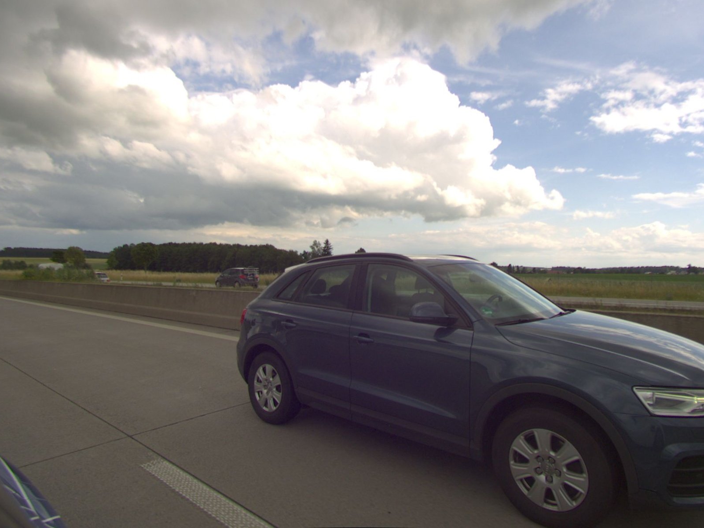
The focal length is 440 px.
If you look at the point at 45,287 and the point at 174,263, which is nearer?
the point at 174,263

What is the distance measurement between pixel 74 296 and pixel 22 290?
8840mm

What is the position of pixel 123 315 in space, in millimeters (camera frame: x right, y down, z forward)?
(-7519, 1633, 14441)

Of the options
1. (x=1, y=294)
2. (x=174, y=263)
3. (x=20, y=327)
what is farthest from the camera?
(x=1, y=294)

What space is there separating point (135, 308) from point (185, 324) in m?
3.30

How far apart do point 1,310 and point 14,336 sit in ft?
29.8

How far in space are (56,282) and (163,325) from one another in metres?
13.4

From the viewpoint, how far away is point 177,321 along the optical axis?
1227 cm

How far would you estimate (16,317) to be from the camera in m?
14.6

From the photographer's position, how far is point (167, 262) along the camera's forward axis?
20.3 ft

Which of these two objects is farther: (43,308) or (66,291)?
(66,291)

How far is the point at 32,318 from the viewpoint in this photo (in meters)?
14.0

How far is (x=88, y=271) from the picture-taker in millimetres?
23187

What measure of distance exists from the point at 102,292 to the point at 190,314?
262 inches

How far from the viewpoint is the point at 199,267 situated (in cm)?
554

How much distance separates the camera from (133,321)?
504 inches

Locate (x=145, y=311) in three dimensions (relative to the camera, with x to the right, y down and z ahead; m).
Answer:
(-6.50, 1.42, 13.80)

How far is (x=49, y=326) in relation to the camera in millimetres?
11847

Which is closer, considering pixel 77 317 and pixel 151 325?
pixel 151 325

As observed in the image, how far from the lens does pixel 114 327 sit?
11469mm

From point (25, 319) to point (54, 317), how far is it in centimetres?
76

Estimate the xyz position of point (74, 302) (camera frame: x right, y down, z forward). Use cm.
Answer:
(-1165, 154, 1846)

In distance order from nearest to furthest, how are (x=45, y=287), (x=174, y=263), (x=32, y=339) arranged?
(x=174, y=263) < (x=32, y=339) < (x=45, y=287)
